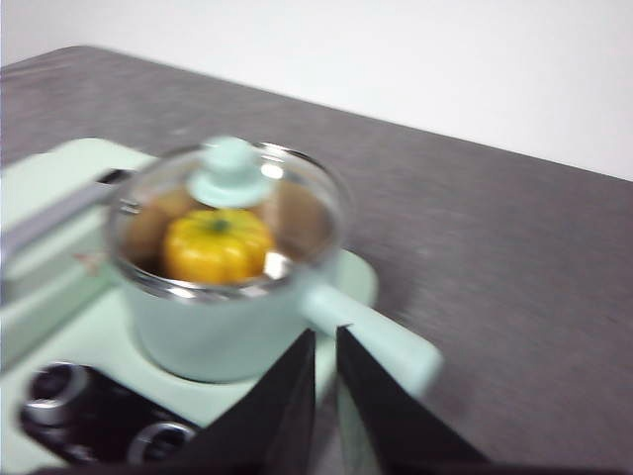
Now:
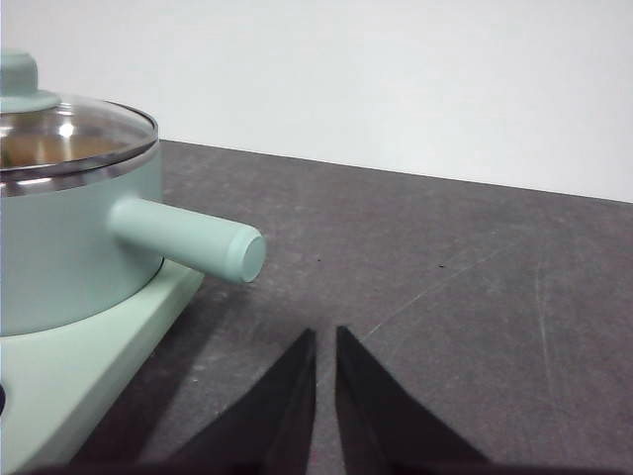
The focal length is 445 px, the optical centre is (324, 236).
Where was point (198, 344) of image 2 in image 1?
hidden
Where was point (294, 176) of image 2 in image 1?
[455, 168]
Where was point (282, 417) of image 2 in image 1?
on the gripper
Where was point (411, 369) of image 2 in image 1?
[562, 456]
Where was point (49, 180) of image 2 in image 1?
[264, 286]
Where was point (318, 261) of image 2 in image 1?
[475, 294]
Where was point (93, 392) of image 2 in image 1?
hidden
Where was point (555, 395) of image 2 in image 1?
out of view
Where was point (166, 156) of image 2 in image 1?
[329, 132]
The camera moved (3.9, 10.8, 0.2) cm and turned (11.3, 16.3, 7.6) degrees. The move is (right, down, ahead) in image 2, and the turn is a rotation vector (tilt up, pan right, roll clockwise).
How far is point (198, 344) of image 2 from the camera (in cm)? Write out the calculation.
In image 1: hidden, so can't triangulate
Depth ~ 32.4 cm
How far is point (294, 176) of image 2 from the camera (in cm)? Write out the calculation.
In image 1: (455, 168)
Lens distortion: small
Corrected for the turn = (455, 168) rotated by (-11.3, -16.3, -7.6) degrees = (320, 250)
Disparity in y = 250 - 176 = 74 px
Pixels from centre = 250 - 236 = 14 px
Depth = (focal length * move down - pixels from centre * move ahead) / disparity = (445 * 10.8 - 14 * 0.2) / 74 = (4806 - 2.8) / 74 = 4803.2 / 74 = 64.9 cm
